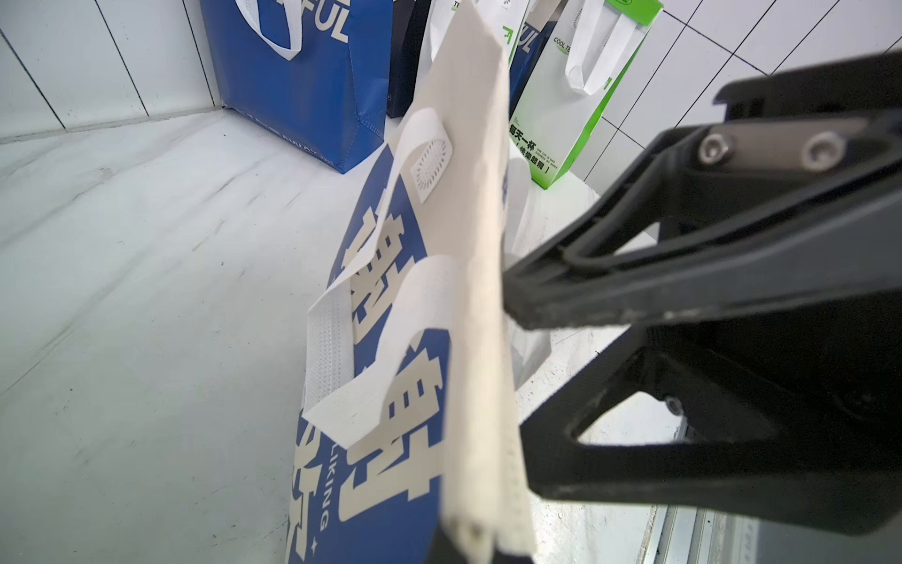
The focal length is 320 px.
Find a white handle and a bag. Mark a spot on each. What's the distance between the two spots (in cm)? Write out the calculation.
White handle: pixel (286, 53), depth: about 34.4 cm
Bag: pixel (314, 92), depth: about 36.5 cm
Gap across the image: about 3.5 cm
Depth gap = 36.5 - 34.4 = 2.1 cm
Distance = sqrt(gap across the image^2 + depth gap^2) = sqrt(3.5^2 + 2.1^2) = 4.1 cm
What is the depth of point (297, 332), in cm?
29.4
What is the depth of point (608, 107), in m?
0.604
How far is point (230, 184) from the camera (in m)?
0.361
